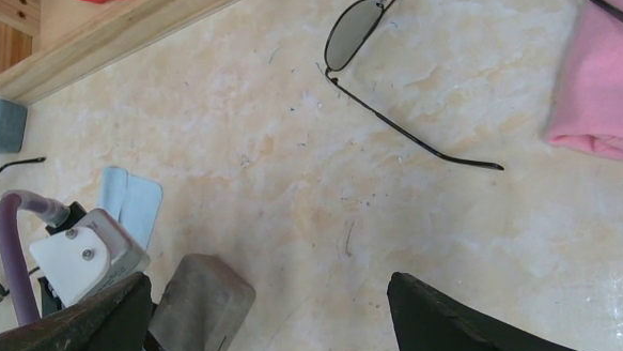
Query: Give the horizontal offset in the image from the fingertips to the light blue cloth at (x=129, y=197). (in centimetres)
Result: left: 15.9 centimetres
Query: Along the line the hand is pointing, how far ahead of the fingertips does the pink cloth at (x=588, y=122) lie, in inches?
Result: 4.2 inches
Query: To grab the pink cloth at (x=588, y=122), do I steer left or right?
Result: right
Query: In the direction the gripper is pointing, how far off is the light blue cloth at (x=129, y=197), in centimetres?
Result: 22.8 centimetres
